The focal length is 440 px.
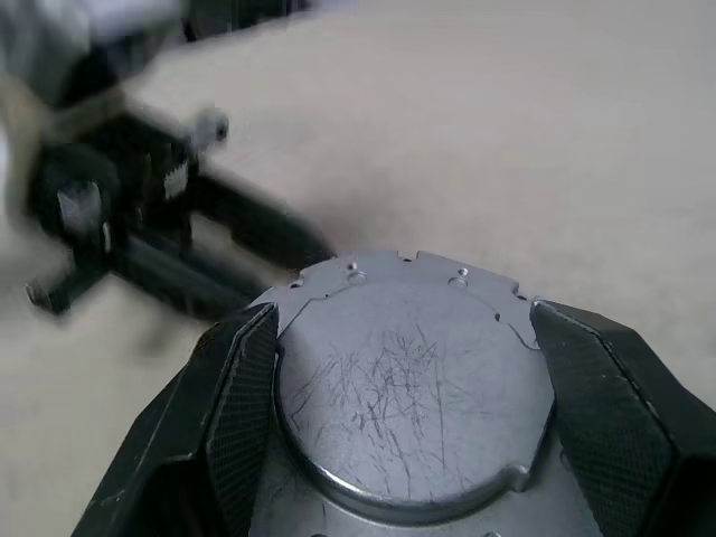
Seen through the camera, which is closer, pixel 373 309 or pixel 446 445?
pixel 446 445

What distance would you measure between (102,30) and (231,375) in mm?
82

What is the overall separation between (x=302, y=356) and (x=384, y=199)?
14.9cm

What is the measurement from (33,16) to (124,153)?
41mm

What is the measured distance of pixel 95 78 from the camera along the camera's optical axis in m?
0.106

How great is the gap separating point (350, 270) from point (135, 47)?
7.6 centimetres

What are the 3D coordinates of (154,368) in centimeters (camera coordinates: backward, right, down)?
(-16.3, -7.5, 3.7)

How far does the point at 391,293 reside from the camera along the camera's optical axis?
10.7 centimetres

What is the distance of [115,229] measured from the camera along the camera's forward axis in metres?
0.131

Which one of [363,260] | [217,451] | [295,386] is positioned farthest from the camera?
[363,260]

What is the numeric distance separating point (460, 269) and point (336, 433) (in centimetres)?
5.6

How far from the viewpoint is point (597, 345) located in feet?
0.239

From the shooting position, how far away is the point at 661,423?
0.057 meters

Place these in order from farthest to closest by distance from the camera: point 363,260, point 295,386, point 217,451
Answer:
point 363,260 > point 295,386 > point 217,451

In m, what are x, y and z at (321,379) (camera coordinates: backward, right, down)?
(-0.091, -0.007, 0.023)

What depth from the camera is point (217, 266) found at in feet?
0.452

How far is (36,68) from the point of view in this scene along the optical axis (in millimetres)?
101

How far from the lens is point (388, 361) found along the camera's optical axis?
0.304ft

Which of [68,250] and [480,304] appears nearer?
[480,304]

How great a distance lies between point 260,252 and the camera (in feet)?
0.559

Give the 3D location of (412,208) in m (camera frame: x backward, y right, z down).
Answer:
(-0.222, 0.029, -0.031)

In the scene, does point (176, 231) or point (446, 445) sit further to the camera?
point (176, 231)
